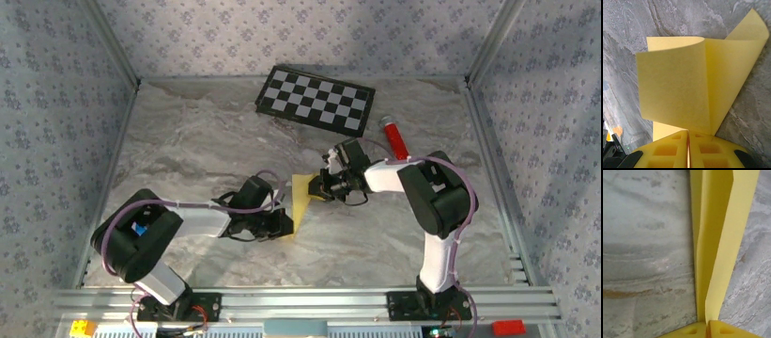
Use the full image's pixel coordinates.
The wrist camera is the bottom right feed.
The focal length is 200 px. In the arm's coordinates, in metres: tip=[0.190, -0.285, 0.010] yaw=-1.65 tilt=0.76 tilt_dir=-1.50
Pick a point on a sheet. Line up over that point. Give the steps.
Sheet: pixel (716, 225)
Spot straight below the gripper: (703, 330)
Offset right in the image: about 0.001 m
Offset up in the image: about 0.049 m
Image right, in the arm's axes = (cos(yaw), sin(yaw)) = (cos(-1.65), sin(-1.65)) = (-0.079, -0.997)
Image up, in the arm's axes = (-sin(yaw), cos(yaw)) = (0.997, -0.079)
Move = offset right * image right + offset up * image up = 0.001 * (-0.079, -0.997) + 0.049 * (0.997, -0.079) = (0.049, -0.005) m
New position = tip + move = (0.190, -0.285) + (0.049, -0.005) = (0.239, -0.290) m
Length of the move = sqrt(0.049^2 + (-0.005)^2) = 0.049 m
Lined up before moving (within 0.02 m)? 0.049 >= 0.02, so no
